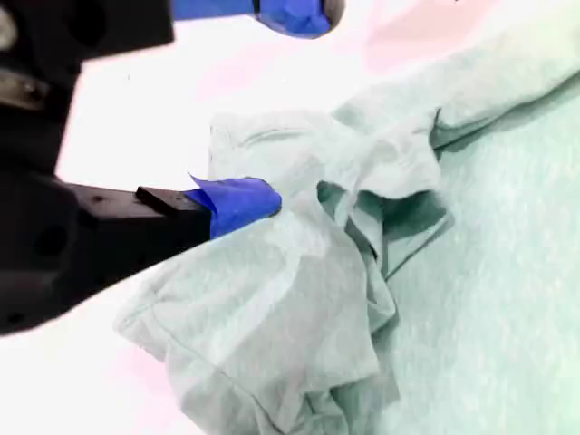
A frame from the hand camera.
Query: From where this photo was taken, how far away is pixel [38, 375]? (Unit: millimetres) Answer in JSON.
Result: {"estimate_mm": 258}
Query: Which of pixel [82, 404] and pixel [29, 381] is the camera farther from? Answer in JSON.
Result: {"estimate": "pixel [29, 381]"}
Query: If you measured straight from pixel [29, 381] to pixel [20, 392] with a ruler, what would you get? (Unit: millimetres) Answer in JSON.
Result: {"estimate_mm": 13}
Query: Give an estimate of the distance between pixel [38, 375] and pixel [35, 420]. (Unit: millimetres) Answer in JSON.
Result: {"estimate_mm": 30}
